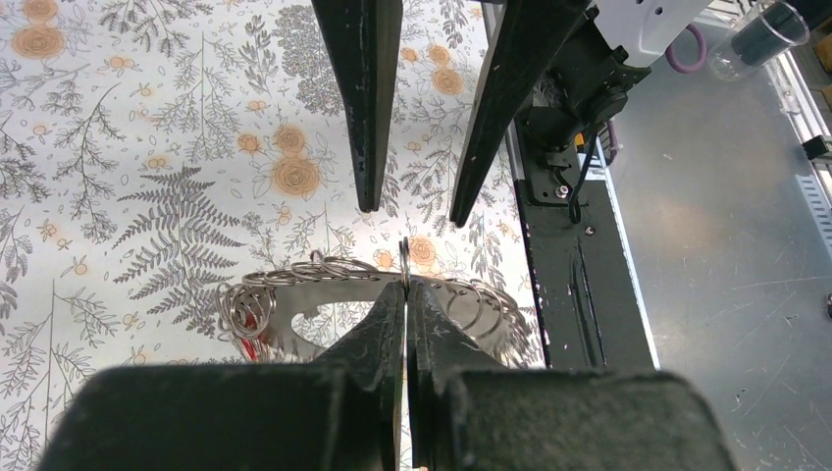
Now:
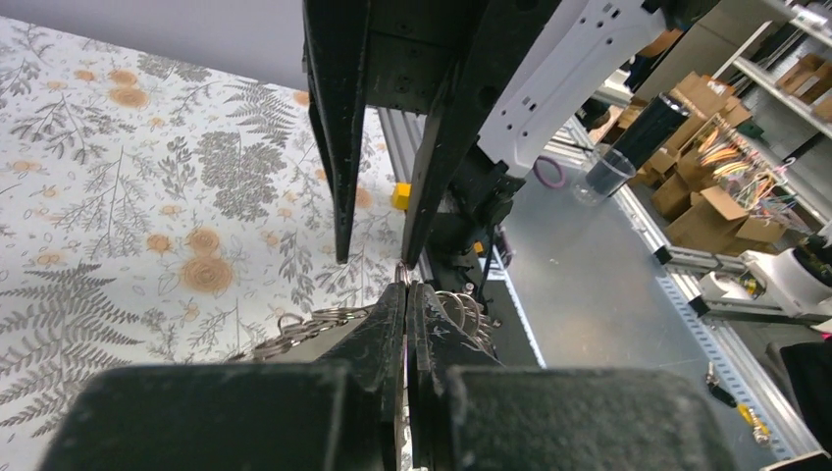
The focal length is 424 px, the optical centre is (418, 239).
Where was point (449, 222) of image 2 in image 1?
[549, 114]
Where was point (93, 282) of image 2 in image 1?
[197, 185]
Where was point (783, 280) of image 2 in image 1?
out of view
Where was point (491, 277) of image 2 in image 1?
[589, 176]
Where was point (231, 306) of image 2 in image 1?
[319, 209]
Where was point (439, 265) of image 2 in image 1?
[532, 164]
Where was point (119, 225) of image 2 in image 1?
[211, 124]
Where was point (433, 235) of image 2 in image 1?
[529, 128]
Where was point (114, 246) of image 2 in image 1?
[209, 148]
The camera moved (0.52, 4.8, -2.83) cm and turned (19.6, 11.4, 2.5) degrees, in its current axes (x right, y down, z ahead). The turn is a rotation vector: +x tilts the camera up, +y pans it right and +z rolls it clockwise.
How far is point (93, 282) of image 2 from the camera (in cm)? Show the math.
In image 1: (197, 185)
Lens distortion: small
Corrected for the turn = (197, 185) rotated by (-19.6, -11.4, -2.5) degrees = (70, 349)
Parallax in y = 349 - 282 = 67 px
Pixels from centre = 349 - 239 = 110 px
Depth = (focal length * move down - pixels from centre * move ahead) / parallax = (424 * 4.8 - 110 * (-2.83)) / 67 = (2035.2 - (-311.3)) / 67 = 2346.5 / 67 = 35.0 cm
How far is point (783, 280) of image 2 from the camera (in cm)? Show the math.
In image 1: out of view, so can't triangulate
Estimated depth ≈ 84.2 cm
